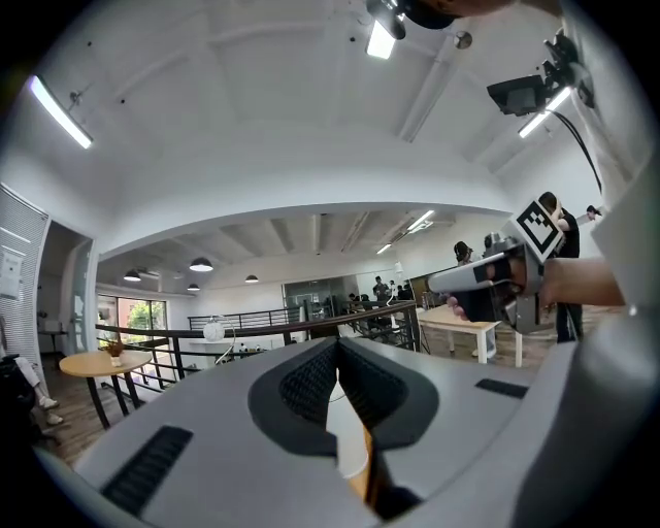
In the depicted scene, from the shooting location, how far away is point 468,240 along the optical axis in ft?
12.590

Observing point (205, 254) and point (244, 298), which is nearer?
point (205, 254)

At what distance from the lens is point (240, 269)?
673.4 cm

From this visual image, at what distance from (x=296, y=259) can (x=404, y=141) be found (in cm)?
616.5

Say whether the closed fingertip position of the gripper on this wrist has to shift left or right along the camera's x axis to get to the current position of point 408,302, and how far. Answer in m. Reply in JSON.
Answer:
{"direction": "right", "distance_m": 0.818}

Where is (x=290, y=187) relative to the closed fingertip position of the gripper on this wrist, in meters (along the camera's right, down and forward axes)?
(-0.474, -0.899, 1.486)

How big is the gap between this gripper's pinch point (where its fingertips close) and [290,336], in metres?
1.430

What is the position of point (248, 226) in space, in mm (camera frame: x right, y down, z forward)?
(-2571, -1128, 4349)

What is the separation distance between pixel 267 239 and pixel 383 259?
5.464 m

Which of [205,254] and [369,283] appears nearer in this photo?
[205,254]

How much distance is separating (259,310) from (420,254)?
748.8 cm

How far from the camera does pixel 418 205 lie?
183.4 cm

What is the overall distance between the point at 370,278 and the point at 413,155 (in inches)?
223.93

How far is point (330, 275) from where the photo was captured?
7.221 metres

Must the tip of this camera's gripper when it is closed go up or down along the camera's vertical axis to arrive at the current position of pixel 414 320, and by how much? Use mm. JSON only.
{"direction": "down", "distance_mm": 551}

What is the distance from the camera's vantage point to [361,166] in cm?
177.4

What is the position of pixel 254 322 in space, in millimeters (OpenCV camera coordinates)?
(-3594, 2725, 6482)

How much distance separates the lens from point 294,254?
721.8 cm

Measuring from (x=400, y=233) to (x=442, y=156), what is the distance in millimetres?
3154

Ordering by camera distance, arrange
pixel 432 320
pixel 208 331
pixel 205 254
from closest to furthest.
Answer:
pixel 208 331 < pixel 432 320 < pixel 205 254

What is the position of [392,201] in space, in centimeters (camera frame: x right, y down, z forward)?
(71.1, -73.1, 170.6)

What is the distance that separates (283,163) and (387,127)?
1845mm

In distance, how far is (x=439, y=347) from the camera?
7.349ft

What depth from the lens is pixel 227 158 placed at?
1.618 m

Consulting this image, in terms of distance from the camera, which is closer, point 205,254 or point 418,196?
point 418,196

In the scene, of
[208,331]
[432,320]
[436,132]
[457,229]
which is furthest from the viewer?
[457,229]

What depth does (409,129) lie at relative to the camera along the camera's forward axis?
6.084ft
